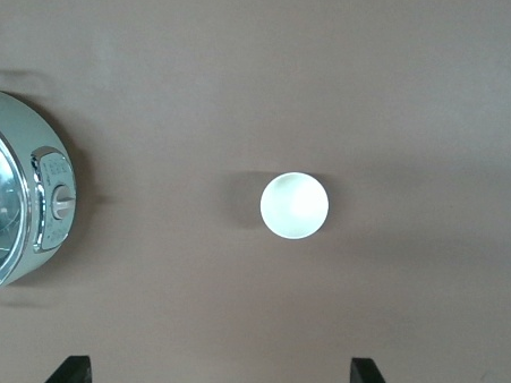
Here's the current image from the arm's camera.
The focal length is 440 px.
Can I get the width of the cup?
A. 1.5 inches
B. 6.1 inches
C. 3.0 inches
C.
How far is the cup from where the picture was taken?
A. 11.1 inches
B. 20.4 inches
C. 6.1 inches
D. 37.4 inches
B.
